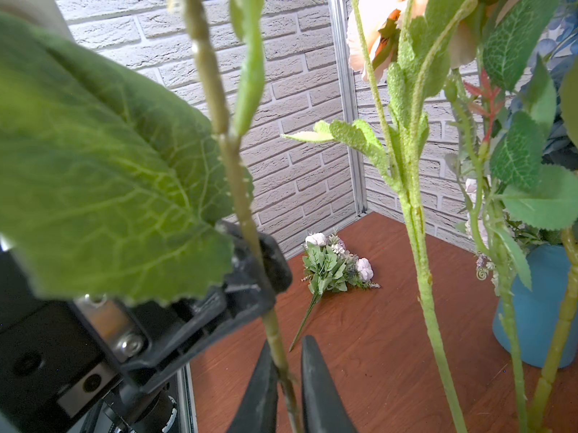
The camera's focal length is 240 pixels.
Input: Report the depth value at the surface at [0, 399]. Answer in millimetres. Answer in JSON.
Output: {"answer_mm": 78}
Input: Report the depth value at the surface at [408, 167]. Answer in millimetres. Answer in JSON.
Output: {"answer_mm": 141}
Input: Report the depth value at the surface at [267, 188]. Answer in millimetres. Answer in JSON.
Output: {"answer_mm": 766}
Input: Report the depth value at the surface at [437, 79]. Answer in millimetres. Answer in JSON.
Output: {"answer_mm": 136}
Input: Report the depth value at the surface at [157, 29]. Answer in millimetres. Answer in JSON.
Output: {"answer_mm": 525}
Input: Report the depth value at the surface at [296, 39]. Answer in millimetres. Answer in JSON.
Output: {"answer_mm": 673}
